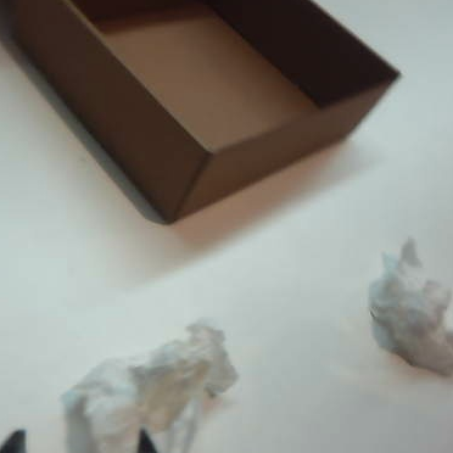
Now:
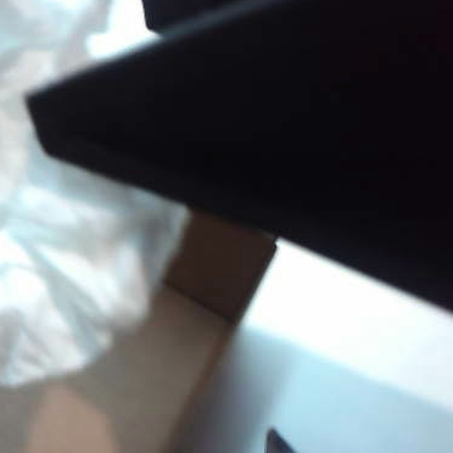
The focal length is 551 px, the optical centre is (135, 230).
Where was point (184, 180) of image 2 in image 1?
moved
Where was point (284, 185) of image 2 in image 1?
moved
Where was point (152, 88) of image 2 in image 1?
moved
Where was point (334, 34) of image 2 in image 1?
out of view
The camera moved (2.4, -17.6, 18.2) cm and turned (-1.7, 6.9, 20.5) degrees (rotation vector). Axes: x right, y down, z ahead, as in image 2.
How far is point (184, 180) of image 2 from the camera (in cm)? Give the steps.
Match in image 1: it moved, so can't triangulate
Depth: about 7.9 cm
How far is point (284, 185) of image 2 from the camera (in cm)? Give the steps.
Match in image 1: it moved, so can't triangulate
Depth: about 7.2 cm
